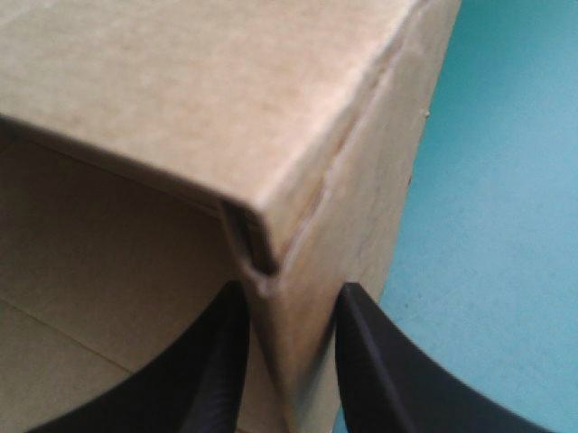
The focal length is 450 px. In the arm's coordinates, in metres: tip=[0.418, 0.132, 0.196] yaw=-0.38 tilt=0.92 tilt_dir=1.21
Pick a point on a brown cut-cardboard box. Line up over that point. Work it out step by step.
Brown cut-cardboard box: at (193, 146)
Going straight down, the gripper lands at: (293, 312)
Gap right in the image ≈ -0.014 m
Gap up in the image ≈ 0.003 m
Image right, in the arm's axes = (cos(yaw), sin(yaw)) = (cos(-0.38), sin(-0.38)) = (0.929, -0.371)
Image up, in the arm's axes = (-sin(yaw), cos(yaw)) = (0.371, 0.929)
Move = gap right × image right + gap up × image up = -0.014 × (0.929, -0.371) + 0.003 × (0.371, 0.929) = (-0.012, 0.008) m
Target = tip + move = (0.418, 0.132) + (-0.012, 0.008) = (0.406, 0.140) m
Length of the move = √((-0.012)² + 0.008²) = 0.014 m
Lined up before moving (within 0.02 m)? 0.014 < 0.02, so yes
